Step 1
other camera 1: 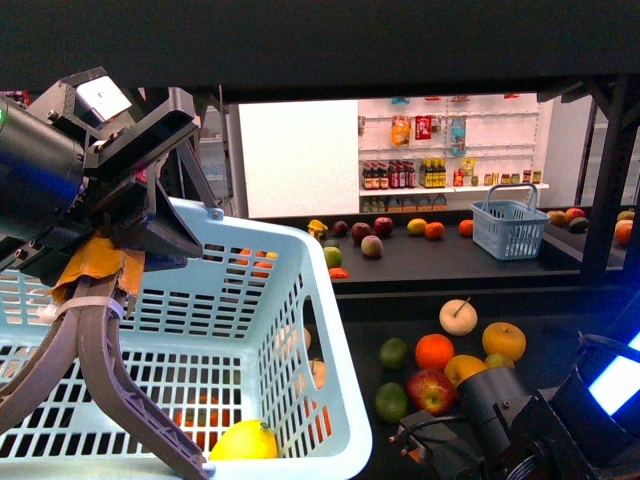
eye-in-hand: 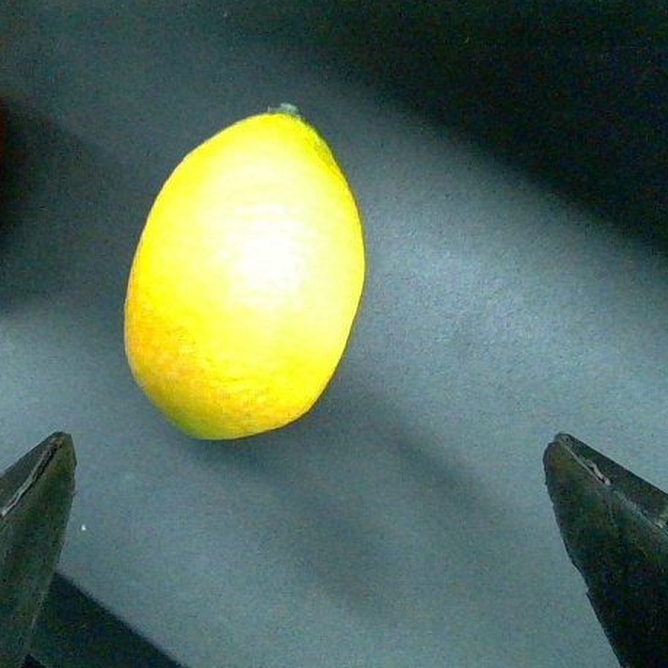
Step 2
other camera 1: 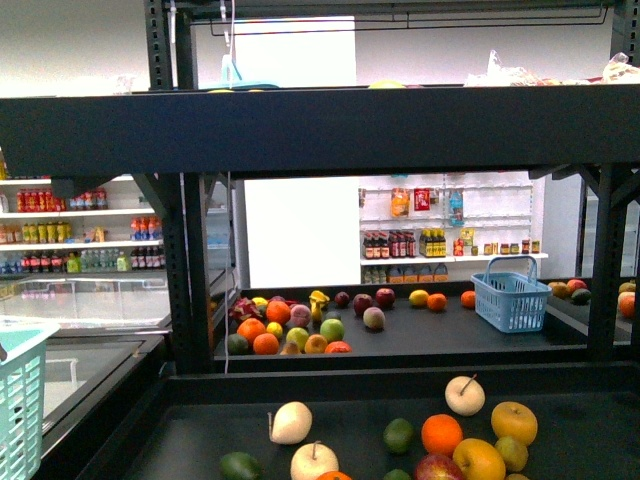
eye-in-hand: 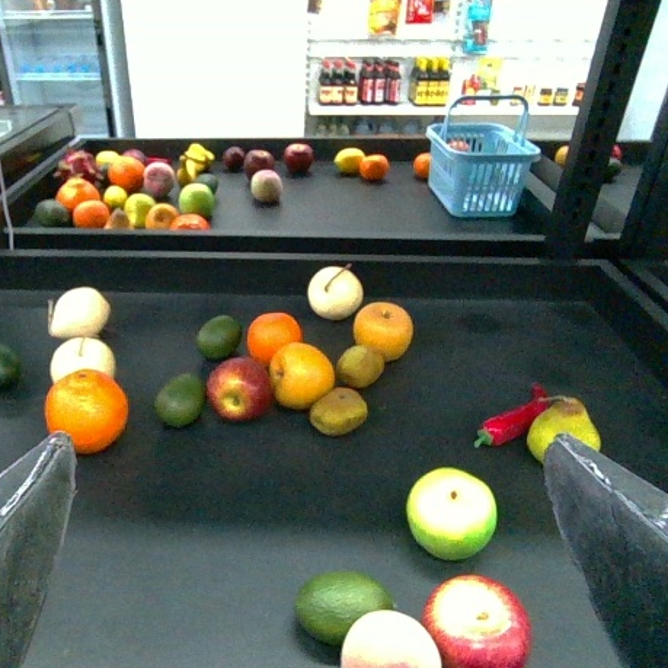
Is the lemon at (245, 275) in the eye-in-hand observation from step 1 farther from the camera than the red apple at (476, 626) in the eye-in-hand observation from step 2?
no
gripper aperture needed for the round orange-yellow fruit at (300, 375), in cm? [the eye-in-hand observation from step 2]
~8.1 centimetres
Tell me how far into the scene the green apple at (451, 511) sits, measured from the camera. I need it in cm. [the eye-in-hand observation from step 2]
~53.6 centimetres
